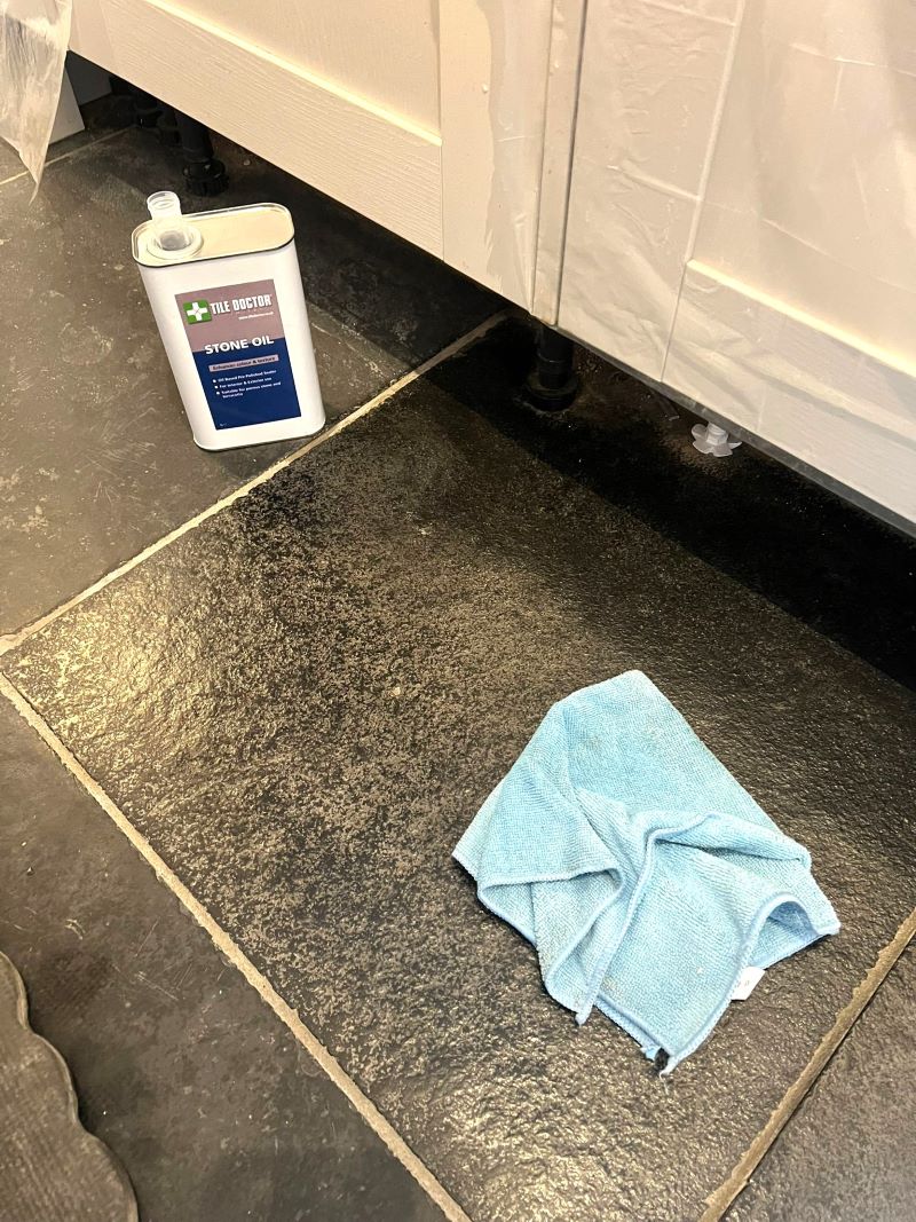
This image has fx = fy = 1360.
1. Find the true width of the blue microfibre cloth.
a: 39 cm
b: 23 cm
b: 23 cm
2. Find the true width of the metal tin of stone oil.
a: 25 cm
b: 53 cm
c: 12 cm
c: 12 cm
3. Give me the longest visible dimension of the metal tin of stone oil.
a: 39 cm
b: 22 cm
b: 22 cm
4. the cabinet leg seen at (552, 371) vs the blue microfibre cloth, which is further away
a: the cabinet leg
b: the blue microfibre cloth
a: the cabinet leg
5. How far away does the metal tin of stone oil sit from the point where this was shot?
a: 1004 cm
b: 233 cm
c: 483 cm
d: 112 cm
d: 112 cm
